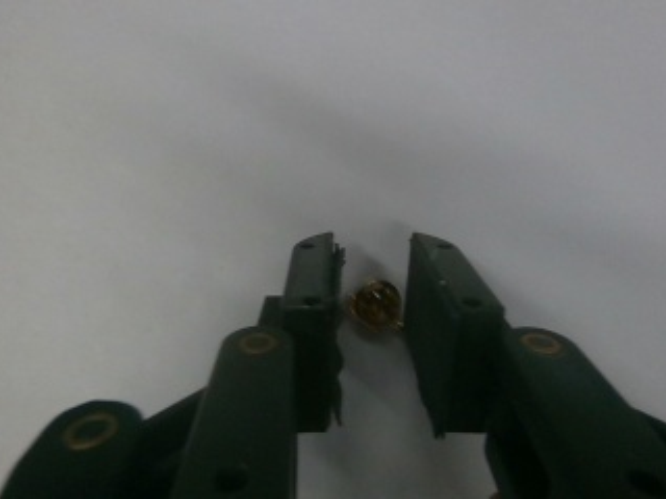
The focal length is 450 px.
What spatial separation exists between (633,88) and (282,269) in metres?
0.121

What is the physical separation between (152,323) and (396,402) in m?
0.064

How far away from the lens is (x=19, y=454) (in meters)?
0.105

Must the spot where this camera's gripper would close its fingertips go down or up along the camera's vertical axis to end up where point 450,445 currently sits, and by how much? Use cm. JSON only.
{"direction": "down", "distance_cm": 4.2}

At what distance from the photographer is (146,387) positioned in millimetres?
110

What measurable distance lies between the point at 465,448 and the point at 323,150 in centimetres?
8.6

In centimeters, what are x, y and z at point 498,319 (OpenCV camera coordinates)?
(2.6, 1.1, 7.2)

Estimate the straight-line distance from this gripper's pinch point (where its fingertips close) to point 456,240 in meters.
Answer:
0.030

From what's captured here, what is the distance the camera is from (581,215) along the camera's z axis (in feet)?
0.418

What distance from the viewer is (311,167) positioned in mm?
128

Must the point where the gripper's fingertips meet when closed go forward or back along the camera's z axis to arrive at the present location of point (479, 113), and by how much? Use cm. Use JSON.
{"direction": "forward", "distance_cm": 2.2}

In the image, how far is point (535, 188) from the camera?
12.9cm

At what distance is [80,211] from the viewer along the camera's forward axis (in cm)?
12.1

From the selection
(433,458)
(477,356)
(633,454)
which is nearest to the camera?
(633,454)

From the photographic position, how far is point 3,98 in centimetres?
12.9

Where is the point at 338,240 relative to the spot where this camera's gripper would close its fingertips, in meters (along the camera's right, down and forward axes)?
(-0.006, -0.009, 0.010)

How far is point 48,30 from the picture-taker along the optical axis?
0.447 feet

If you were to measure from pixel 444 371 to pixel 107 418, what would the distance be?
5.2cm

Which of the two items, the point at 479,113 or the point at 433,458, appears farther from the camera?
the point at 479,113

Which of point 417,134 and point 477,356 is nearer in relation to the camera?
point 477,356

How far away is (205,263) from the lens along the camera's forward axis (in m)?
0.119

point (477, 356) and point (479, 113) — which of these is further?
point (479, 113)

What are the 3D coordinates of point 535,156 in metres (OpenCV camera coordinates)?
(0.059, -0.027, 0.132)

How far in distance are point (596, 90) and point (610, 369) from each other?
0.083 m

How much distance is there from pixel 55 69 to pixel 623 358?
0.179 meters

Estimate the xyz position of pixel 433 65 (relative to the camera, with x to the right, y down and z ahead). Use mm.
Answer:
(31, -57, 139)

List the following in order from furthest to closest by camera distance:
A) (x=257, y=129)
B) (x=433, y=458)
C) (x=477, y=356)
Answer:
(x=257, y=129)
(x=433, y=458)
(x=477, y=356)
